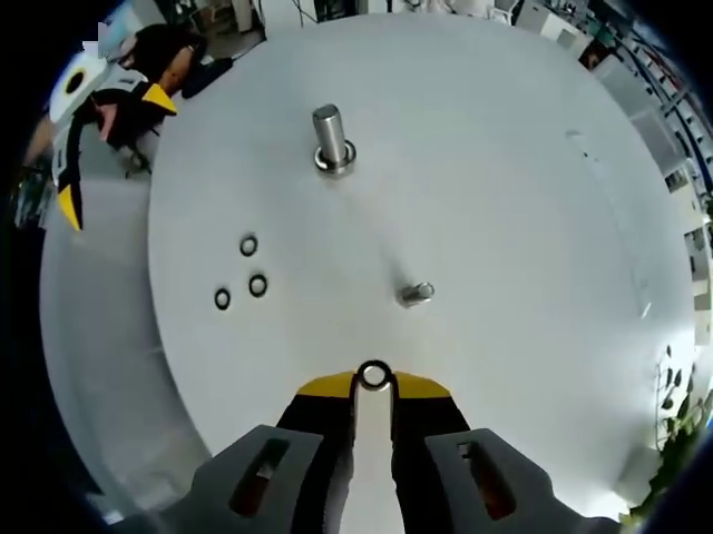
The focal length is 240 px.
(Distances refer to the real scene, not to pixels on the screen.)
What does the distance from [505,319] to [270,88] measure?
1.242ft

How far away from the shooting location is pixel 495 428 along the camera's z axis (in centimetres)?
14.9

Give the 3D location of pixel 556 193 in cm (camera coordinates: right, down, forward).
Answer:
(20.8, -8.6, 18.5)

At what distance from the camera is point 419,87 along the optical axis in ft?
0.704

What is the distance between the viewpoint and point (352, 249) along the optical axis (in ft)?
0.596

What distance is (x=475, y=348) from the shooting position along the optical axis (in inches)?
6.45

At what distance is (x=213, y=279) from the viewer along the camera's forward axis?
0.183 meters

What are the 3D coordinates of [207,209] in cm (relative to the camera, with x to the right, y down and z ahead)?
(-16.0, -6.3, 19.6)

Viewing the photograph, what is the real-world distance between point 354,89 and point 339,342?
269 mm

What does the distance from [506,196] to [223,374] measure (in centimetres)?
30.4

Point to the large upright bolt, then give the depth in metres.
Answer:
(330, 136), 0.146 metres

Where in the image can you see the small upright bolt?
[417,293]

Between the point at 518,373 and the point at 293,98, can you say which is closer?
the point at 518,373

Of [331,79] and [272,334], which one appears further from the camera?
[331,79]

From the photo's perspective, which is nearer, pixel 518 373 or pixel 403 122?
pixel 518 373

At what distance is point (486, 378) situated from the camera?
0.159 metres

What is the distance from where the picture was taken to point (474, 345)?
6.47 inches

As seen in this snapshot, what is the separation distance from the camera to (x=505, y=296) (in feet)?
0.557

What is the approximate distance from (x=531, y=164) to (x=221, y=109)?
1.316 ft
